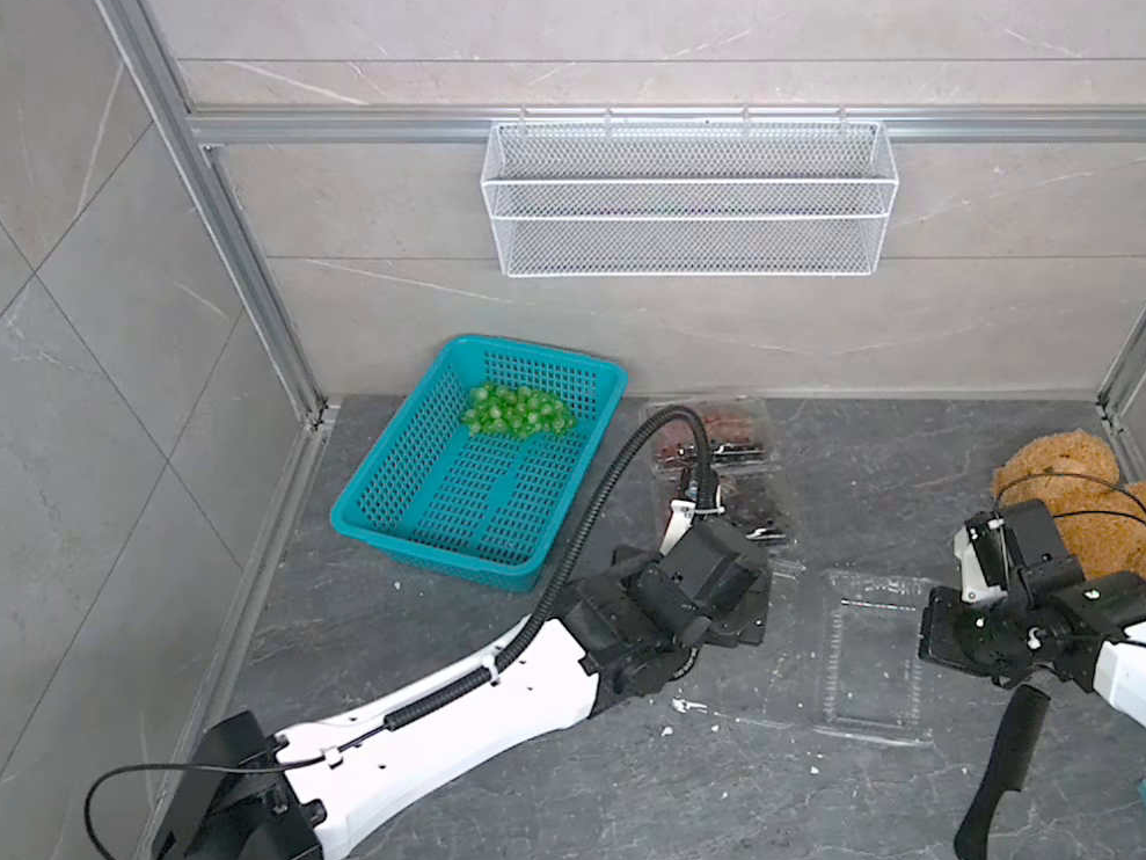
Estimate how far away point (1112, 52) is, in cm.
89.2
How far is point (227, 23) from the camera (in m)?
0.864
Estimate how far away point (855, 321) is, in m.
1.163
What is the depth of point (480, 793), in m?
0.876
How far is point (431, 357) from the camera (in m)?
1.161
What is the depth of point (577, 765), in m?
0.893
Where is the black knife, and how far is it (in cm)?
(970, 844), 83.8 cm
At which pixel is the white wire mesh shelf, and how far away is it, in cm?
(550, 211), 95.5 cm
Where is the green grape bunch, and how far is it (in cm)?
(511, 409), 115.5 cm
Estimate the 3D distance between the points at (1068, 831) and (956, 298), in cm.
66.2
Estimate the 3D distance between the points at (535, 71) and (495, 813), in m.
0.777
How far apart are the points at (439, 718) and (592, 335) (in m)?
0.767
